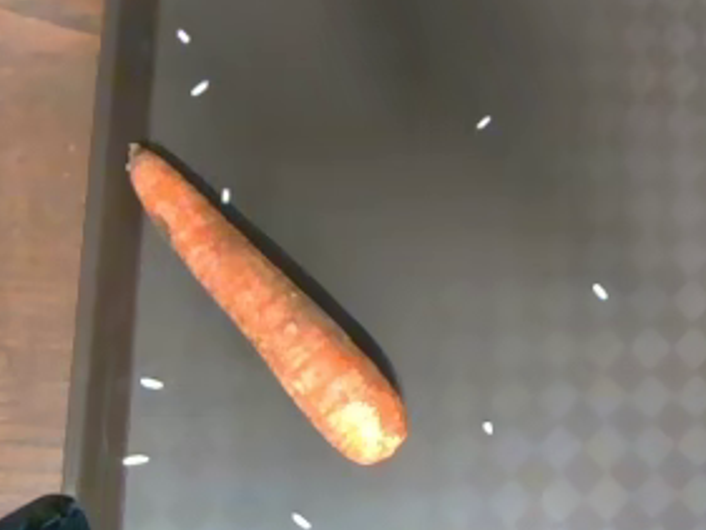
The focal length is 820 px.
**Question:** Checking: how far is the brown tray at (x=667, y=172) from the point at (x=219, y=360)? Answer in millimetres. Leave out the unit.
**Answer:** 178

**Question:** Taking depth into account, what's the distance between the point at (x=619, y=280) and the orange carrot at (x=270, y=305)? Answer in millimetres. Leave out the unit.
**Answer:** 128

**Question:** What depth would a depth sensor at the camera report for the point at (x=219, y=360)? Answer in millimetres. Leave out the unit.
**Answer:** 281

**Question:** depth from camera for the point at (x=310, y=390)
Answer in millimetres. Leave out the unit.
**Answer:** 256

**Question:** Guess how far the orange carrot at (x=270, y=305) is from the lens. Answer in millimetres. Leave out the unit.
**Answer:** 261

